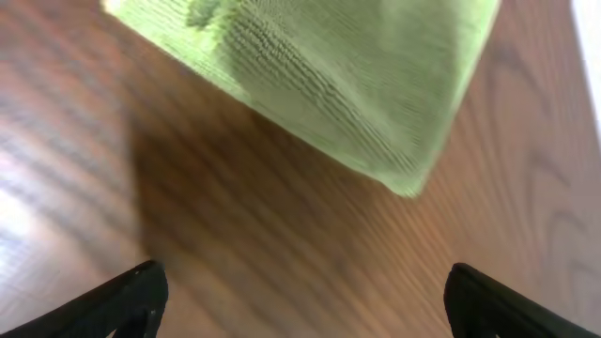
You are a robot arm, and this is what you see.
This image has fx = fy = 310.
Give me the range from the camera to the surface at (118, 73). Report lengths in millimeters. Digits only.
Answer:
113
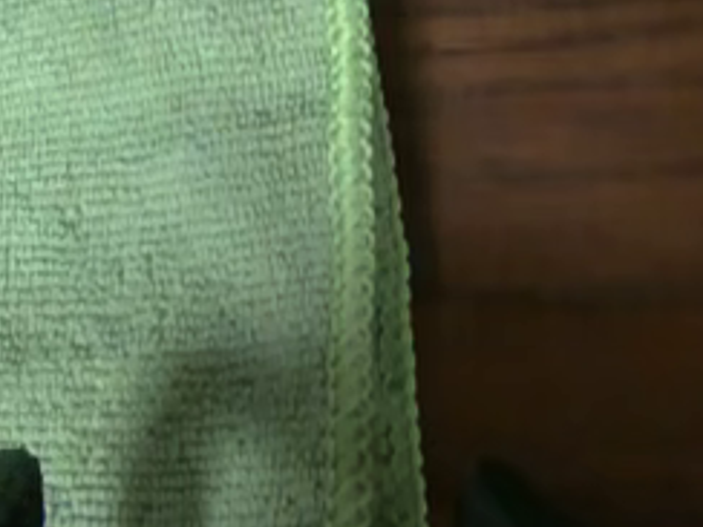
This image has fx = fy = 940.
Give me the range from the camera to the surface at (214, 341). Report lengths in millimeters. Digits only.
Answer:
118
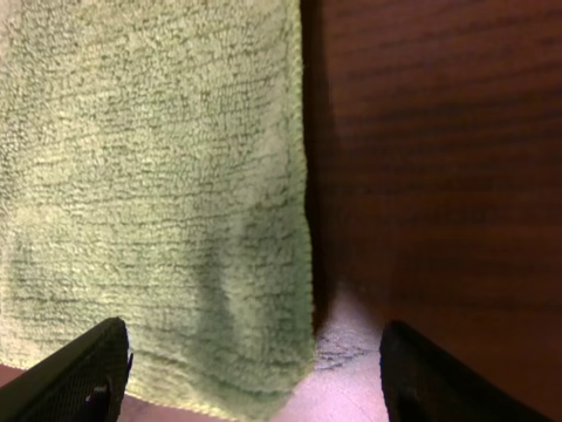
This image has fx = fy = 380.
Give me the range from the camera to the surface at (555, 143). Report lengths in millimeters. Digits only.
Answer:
84
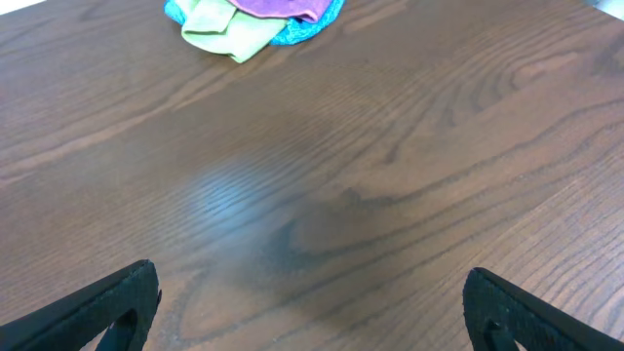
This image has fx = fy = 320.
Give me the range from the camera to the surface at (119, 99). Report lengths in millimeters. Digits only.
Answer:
354
